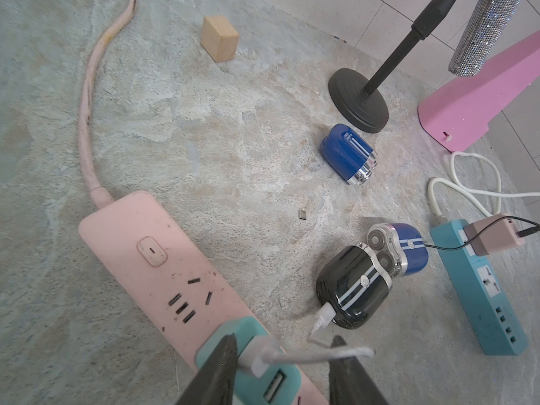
the surface at [382, 199] depth value - 31.0 cm
spatial distance the surface at [161, 230] to the surface at [486, 54] - 41.5 cm
greater camera distance (the surface at [211, 142], the surface at [62, 222]) - the surface at [211, 142]
the surface at [486, 54] camera range - 28.5 cm
camera-nearest of the surface at [120, 19] and the surface at [82, 61] - the surface at [82, 61]
